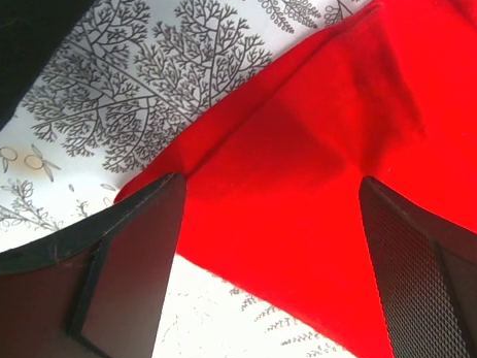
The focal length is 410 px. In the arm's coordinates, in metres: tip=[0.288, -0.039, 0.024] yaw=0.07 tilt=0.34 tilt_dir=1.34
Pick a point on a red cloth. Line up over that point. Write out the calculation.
Red cloth: pixel (462, 93)
Spot straight below the gripper: (265, 166)
Gap right in the picture: about 0.072 m
Gap up in the picture: about 0.030 m
Picture right, in the arm's axes = (cos(yaw), sin(yaw)) = (cos(0.07), sin(0.07)) = (0.998, 0.070)
Picture up, in the arm's axes = (-sin(yaw), cos(yaw)) = (-0.070, 0.998)
Move = gap right * picture right + gap up * picture up = 0.072 * (0.998, 0.070) + 0.030 * (-0.070, 0.998) = (0.070, 0.035) m
Target = tip + move = (0.288, -0.039) + (0.070, 0.035) = (0.358, -0.004) m
Distance to move = sqrt(0.070^2 + 0.035^2) = 0.078 m
Already lined up (within 0.02 m)? 0.078 >= 0.02, so no
